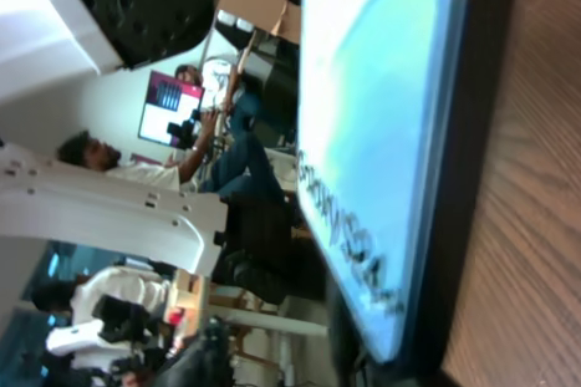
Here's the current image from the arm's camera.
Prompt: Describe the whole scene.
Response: The view is tilted sideways and rather blurry, with a pale blue, dark-edged object with dark writing on it close to the camera, beside a wood-grain surface. White equipment parts reach in from the left. Behind them are several people and a lit screen in an indoor workspace.

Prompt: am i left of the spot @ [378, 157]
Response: yes

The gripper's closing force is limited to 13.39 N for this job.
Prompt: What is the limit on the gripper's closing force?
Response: The closing force is limited to 13.39 N.

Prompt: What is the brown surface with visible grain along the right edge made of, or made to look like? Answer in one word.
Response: Wood

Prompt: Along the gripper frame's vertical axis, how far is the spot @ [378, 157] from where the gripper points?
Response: up: 5.1 centimetres

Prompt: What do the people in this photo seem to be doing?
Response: They seem to be working in a room with screens and equipment, with at least one person seated.

